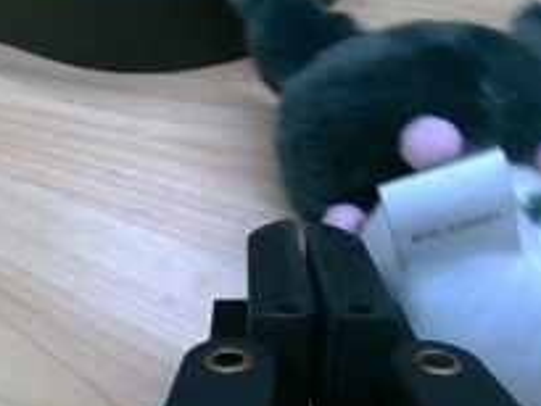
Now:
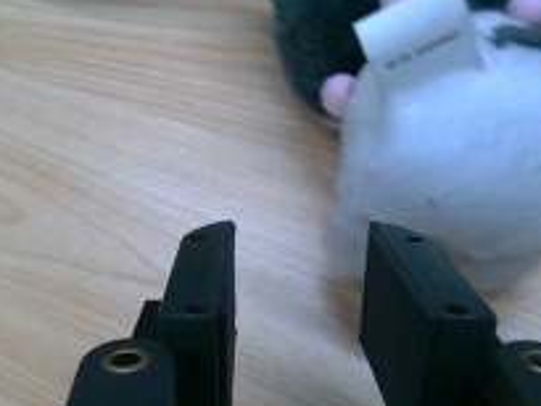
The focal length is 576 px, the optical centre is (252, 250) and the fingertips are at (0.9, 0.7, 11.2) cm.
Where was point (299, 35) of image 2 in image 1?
[304, 152]
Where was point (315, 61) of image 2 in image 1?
[319, 183]
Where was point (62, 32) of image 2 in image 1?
[28, 116]
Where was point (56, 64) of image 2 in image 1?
[19, 154]
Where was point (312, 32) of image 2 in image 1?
[319, 153]
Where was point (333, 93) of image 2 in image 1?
[338, 224]
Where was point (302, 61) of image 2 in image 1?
[303, 179]
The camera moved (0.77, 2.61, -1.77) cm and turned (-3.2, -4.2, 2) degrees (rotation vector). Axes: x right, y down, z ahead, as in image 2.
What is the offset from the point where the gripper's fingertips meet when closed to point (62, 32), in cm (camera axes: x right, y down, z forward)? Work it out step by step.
Same point in image 1: (28, 116)
Lens distortion: small
With the camera's turn undone = (28, 116) rotated by (3.2, 4.2, -2) degrees = (68, 93)
Shift in y = 93 − 32 = 61 px
Pixels from centre = 93 − 250 = -157 px
Depth = (focal length × move down − pixels from centre × move ahead) / shift = (576 × 2.61 − (-157) × (-1.77)) / 61 = (1503.36 − 277.89) / 61 = 1225.47 / 61 = 20.1 cm
Right of the camera = (x − centre x) × depth / focal length = (62 − 252) × 20.1 / 576 = -6.6 cm
Down from the camera = (y − centre y) × depth / focal length = (32 − 250) × 20.1 / 576 = -7.6 cm
From the fingertips = (right, down, depth) − fingertips = (-6.6, -7.6, 20.1) − (0.9, 0.7, 11.2) = (-7.5, -8.3, 8.9) cm
Is that point where the fingertips would close? no
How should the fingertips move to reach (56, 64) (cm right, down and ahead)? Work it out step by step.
Same point in image 1: (19, 154)
Lens distortion: small
With the camera's turn undone = (19, 154) rotated by (3.2, 4.2, -2) degrees = (61, 131)
Shift in y = 131 − 64 = 67 px
Pixels from centre = 131 − 250 = -119 px
Depth = (focal length × move down − pixels from centre × move ahead) / shift = (576 × 2.61 − (-119) × (-1.77)) / 67 = (1503.36 − 210.63) / 67 = 1292.73 / 67 = 19.3 cm
Right of the camera = (x − centre x) × depth / focal length = (56 − 252) × 19.3 / 576 = -6.6 cm
Down from the camera = (y − centre y) × depth / focal length = (64 − 250) × 19.3 / 576 = -6.2 cm
From the fingertips = (right, down, depth) − fingertips = (-6.6, -6.2, 19.3) − (0.9, 0.7, 11.2) = (-7.5, -6.9, 8.1) cm
Is that point where the fingertips would close? no
